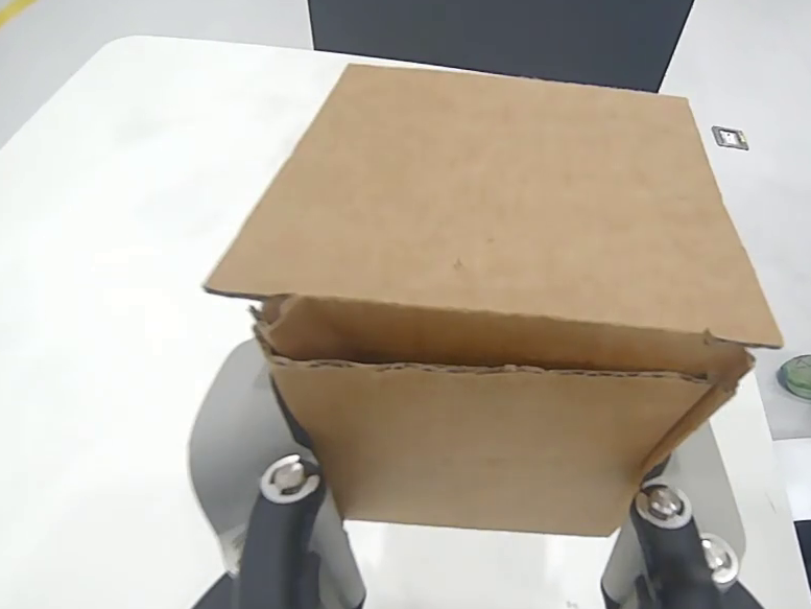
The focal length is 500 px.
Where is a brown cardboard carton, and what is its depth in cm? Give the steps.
Pixel: (507, 289)
Edge pixels: (209, 280), (774, 324)
Span in the image = √((774 - 209)² + (324 - 280)²) = 567 px
Actual span ≈ 8.3 cm
Distance from the camera = focal length × actual span / span in the image = 500 × 8.3 / 567 = 7.3 cm
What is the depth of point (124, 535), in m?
0.25
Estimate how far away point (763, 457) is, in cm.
30.3
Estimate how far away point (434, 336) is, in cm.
7.3
